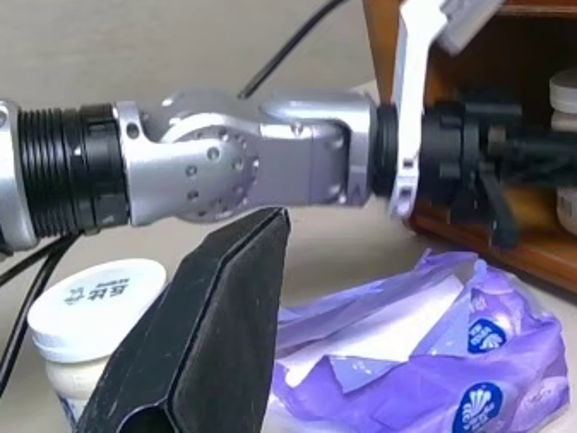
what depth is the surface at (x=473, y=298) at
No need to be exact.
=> 0.29 m.
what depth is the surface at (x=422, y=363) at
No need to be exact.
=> 0.26 m.
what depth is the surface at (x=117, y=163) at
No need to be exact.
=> 0.29 m.
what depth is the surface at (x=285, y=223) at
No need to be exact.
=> 0.11 m.
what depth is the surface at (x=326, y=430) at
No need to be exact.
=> 0.25 m.
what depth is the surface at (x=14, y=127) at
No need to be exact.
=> 0.28 m.
